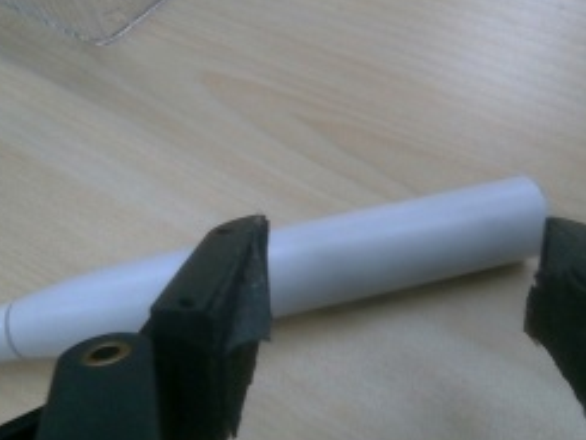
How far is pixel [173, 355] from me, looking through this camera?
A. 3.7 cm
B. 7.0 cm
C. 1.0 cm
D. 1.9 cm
B
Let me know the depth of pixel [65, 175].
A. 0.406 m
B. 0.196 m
B
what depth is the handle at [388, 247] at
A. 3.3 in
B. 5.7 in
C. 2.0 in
B
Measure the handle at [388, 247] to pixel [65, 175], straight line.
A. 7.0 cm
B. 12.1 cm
B
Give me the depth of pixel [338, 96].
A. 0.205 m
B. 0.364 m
A
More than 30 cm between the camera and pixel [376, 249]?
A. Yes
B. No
B
